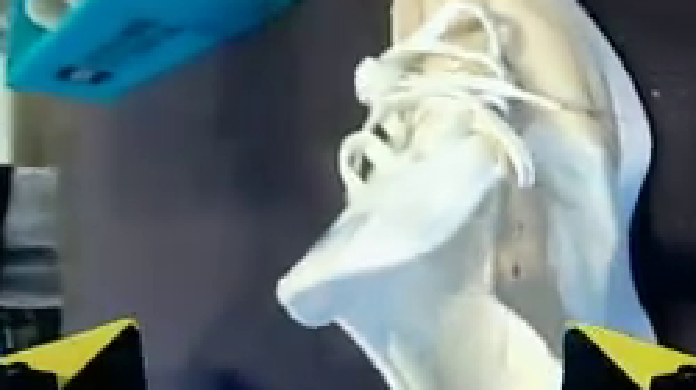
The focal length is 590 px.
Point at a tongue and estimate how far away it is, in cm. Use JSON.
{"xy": [424, 199], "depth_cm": 17.4}
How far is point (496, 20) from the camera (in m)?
0.241
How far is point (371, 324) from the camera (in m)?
0.218
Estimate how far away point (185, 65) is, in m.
0.543
